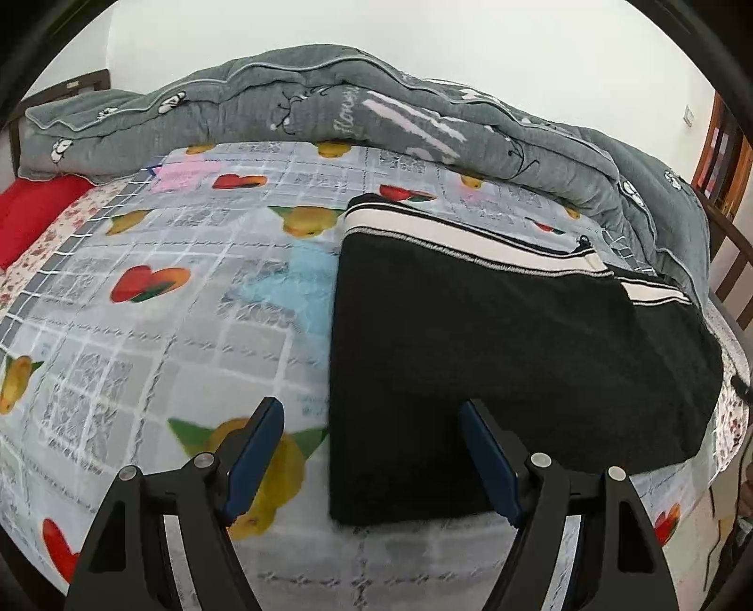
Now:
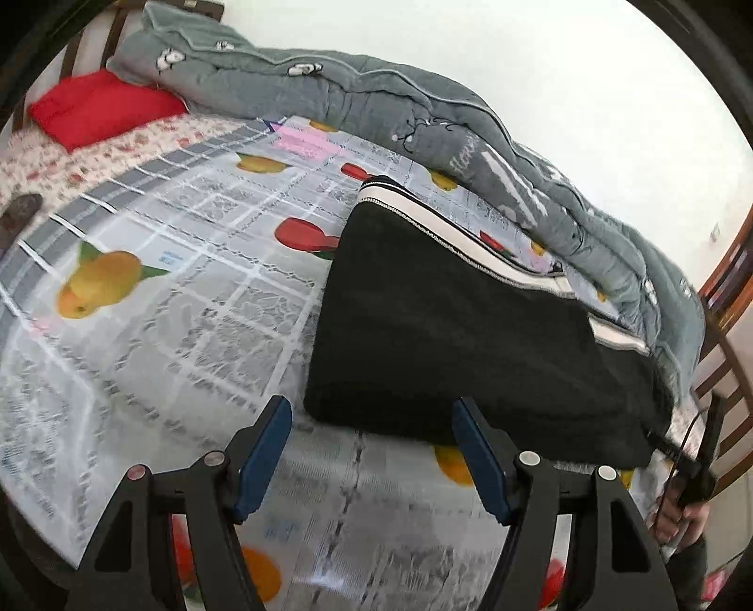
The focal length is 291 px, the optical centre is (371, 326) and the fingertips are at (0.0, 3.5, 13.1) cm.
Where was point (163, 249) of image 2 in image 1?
[43, 343]
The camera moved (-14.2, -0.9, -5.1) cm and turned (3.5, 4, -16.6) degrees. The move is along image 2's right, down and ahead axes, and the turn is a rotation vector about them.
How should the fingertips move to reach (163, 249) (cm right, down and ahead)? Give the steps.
Same point in image 1: (43, 343)
Lens distortion: too large to triangulate
Depth ≈ 15.1 cm
Right of the camera ≈ -13.8 cm
Down from the camera ≈ -5.1 cm
From the fingertips = (right, down, depth) - fingertips = (-13.8, -5.1, 15.1) - (0.0, 3.5, 13.1) = (-13.8, -8.6, 2.0) cm
Between the fingers? no
